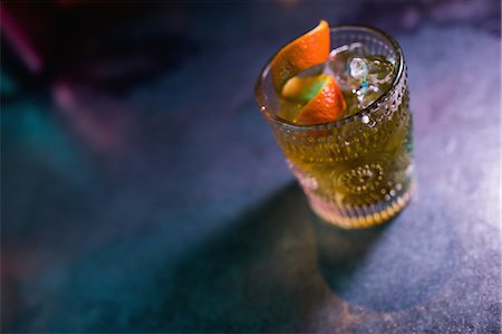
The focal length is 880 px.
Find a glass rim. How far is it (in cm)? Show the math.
Location: (347, 117)
Edge pixels: (260, 111), (403, 58)
Apparent size = sqrt((403 - 260)^2 + (111 - 58)^2) = 153 px
Actual size ≈ 8.5 cm
Distance = focal length * actual size / apparent size = 880 * 8.5 / 153 = 48.9 cm
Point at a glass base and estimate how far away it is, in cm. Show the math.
Location: (360, 212)
Edge pixels: (317, 215), (405, 206)
Apparent size = sqrt((405 - 317)^2 + (215 - 206)^2) = 88 px
Actual size ≈ 5.4 cm
Distance = focal length * actual size / apparent size = 880 * 5.4 / 88 = 54.0 cm
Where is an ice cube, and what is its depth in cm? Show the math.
Location: (359, 73)
Edge pixels: (331, 51), (384, 91)
Apparent size = sqrt((384 - 331)^2 + (91 - 51)^2) = 66 px
Actual size ≈ 3.7 cm
Distance = focal length * actual size / apparent size = 880 * 3.7 / 66 = 49.3 cm
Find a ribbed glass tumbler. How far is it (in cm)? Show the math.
Location: (351, 144)
Edge pixels: (351, 26), (351, 227)
Apparent size = 227 - 26 = 201 px
Actual size ≈ 11.6 cm
Distance = focal length * actual size / apparent size = 880 * 11.6 / 201 = 50.8 cm
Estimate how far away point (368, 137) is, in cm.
48.7
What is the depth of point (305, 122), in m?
0.487
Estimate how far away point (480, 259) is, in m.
0.500
